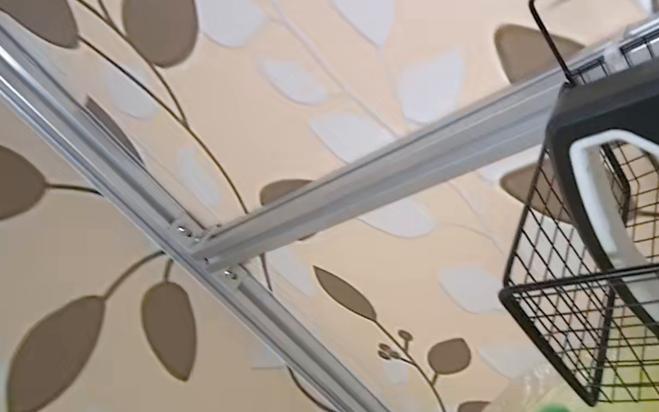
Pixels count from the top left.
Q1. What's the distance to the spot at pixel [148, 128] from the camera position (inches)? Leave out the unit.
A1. 23.7

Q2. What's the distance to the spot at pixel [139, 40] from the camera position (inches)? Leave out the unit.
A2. 20.8

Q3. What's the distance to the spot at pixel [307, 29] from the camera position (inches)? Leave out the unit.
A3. 16.6

